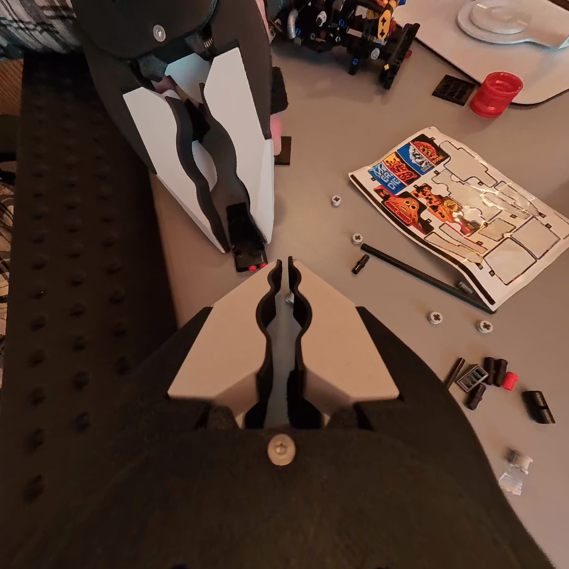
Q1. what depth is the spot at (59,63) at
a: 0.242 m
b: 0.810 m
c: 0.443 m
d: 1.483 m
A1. a: 0.242 m

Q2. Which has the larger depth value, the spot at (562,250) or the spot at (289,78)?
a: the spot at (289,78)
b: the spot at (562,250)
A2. a: the spot at (289,78)

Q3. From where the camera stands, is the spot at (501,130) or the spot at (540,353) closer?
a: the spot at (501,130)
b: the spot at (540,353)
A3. b: the spot at (540,353)

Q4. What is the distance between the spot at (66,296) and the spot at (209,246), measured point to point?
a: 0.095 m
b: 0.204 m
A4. a: 0.095 m

